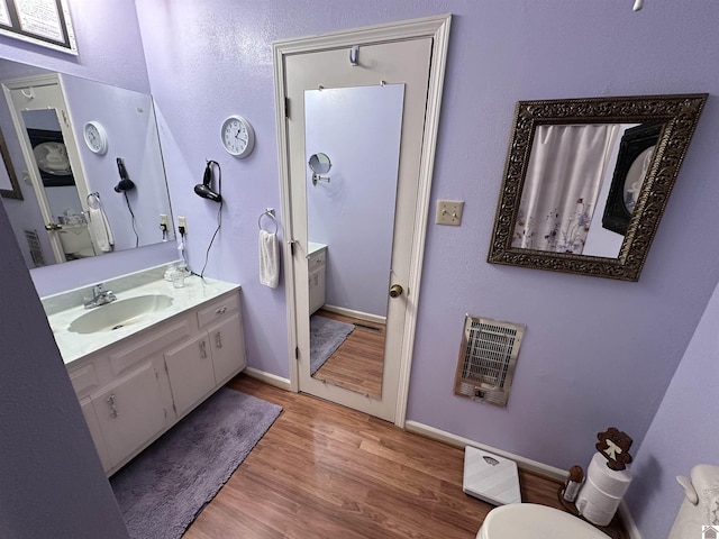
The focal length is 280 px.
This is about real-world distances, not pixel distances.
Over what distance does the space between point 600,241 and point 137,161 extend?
248 cm

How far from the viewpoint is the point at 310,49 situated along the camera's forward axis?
4.44ft

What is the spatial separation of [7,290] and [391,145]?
1345mm

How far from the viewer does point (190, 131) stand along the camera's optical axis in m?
1.74

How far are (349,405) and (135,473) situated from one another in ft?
3.87

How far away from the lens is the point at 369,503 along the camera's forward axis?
1377mm

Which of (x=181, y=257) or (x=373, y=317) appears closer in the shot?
(x=373, y=317)

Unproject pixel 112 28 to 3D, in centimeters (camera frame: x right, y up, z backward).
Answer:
(-135, 132, -156)

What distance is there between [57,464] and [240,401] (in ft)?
5.01

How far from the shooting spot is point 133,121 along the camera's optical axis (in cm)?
171

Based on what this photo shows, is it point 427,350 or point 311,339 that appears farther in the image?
point 311,339

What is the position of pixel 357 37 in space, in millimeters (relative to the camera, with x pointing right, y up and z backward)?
(-7, 1026, -1257)

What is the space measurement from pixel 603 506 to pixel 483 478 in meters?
0.48

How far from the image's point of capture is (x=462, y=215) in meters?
1.32

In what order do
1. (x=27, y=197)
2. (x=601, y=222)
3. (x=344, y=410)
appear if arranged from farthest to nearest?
1. (x=344, y=410)
2. (x=27, y=197)
3. (x=601, y=222)

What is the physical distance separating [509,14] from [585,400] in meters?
1.67

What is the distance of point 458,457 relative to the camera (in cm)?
161

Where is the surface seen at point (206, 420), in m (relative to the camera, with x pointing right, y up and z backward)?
(-0.96, -0.94, -1.77)

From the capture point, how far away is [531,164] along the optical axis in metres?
1.16

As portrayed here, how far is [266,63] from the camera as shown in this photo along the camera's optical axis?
1456 millimetres

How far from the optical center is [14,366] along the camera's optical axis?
450mm

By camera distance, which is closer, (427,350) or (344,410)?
(427,350)

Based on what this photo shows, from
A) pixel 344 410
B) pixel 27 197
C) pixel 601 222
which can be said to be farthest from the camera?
pixel 344 410
